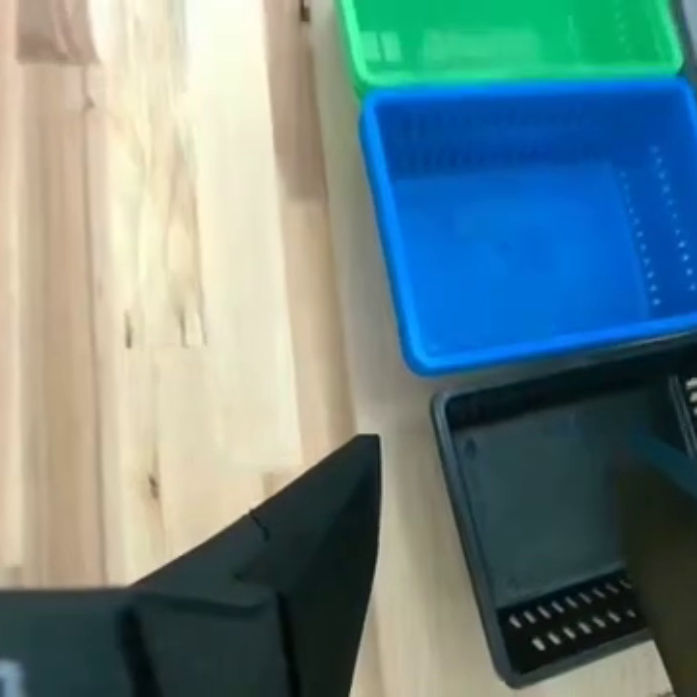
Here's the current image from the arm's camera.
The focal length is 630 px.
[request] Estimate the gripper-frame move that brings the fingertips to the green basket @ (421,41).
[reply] 1.7 centimeters left; 9.3 centimeters up; 26.8 centimeters forward
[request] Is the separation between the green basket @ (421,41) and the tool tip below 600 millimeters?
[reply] yes
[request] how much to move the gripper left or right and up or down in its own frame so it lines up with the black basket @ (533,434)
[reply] 4.0 centimeters right; 9.5 centimeters down
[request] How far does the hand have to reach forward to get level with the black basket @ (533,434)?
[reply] 18.4 centimeters
